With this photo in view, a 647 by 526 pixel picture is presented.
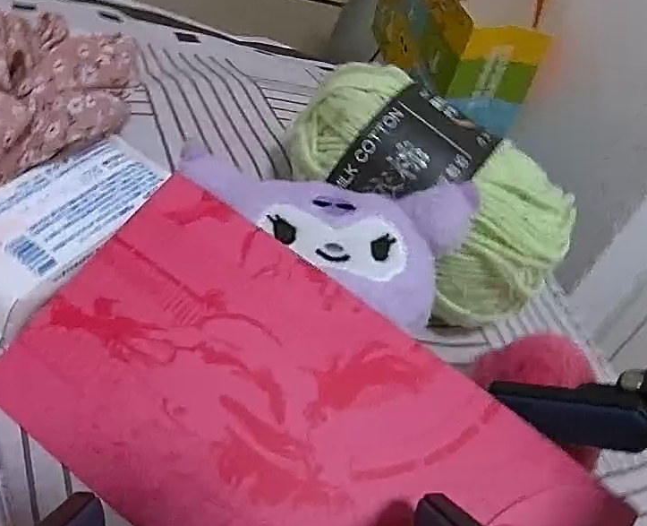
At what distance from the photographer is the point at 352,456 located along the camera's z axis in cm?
17.3

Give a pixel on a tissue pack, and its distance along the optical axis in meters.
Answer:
[40,227], 0.194 meters

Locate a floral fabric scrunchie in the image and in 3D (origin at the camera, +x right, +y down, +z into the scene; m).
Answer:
[12,90], at (-0.115, -0.068, 0.228)

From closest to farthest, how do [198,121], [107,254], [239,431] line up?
1. [239,431]
2. [107,254]
3. [198,121]

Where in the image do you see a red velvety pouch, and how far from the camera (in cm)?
(272, 424), 17.5 cm

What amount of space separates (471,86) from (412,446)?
1.972 ft

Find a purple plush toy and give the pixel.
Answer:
[361,236]

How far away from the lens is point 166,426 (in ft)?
0.560

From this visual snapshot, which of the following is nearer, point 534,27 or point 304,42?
point 534,27

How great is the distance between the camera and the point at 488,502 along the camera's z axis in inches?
6.59

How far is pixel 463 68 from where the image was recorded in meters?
0.681

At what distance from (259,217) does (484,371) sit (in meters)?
0.094

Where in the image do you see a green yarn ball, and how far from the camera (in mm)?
(479, 199), 240 mm

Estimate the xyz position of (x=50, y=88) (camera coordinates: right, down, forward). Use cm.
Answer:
(-10.0, -6.8, 23.1)

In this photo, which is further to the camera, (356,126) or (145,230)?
(356,126)

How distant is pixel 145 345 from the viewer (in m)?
0.180

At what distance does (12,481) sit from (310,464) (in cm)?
7.9

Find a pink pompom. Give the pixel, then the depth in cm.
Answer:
(540, 368), 21.8 cm

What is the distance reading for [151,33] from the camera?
39.8 centimetres

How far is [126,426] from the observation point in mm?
169

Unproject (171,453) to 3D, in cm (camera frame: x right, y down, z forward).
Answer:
(-4.0, 5.0, 16.8)

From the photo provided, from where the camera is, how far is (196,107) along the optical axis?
32.2 cm

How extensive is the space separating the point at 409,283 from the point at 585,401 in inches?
2.71
